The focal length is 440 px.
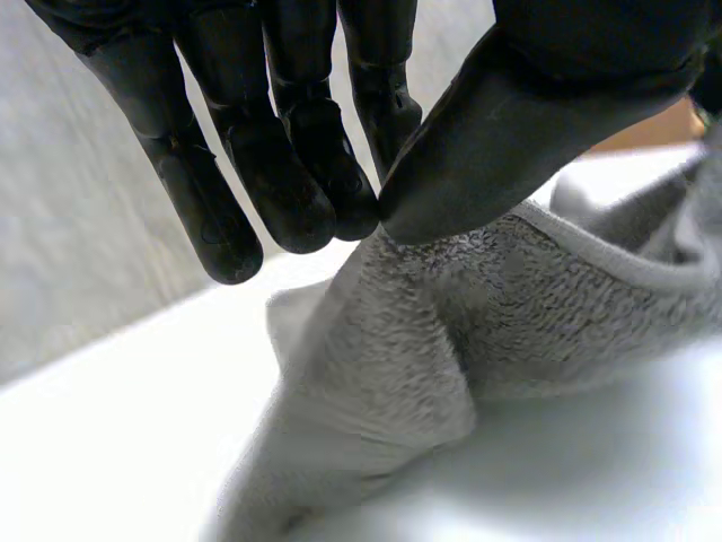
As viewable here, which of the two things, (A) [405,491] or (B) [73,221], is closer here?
(A) [405,491]

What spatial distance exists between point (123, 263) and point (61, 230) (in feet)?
0.261

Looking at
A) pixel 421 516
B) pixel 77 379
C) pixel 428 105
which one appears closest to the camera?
pixel 421 516

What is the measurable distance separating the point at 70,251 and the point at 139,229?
85mm

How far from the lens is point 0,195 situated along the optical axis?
0.500 metres

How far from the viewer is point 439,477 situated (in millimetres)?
295

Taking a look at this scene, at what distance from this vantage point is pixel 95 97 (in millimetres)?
549

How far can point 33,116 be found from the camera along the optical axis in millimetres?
512

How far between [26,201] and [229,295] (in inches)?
10.12

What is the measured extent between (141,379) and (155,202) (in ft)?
0.913

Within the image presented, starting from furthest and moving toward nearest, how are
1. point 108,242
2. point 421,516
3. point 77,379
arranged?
point 108,242 > point 77,379 > point 421,516

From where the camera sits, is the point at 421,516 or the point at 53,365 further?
the point at 53,365

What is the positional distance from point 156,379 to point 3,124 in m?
0.351

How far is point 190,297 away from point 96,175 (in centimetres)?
19.9

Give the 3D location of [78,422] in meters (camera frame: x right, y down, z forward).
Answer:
(-0.244, 0.128, 0.378)

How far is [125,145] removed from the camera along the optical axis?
57.5 cm

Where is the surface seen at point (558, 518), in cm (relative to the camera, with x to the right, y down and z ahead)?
(11.6, 14.4, 25.8)

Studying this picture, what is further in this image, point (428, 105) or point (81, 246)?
point (428, 105)

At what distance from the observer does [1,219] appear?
501 mm

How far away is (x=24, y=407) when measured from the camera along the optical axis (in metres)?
0.441

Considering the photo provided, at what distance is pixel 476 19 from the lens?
988 millimetres

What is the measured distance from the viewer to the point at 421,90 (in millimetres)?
898

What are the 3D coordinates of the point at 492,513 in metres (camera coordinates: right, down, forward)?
(0.079, 0.145, 0.267)
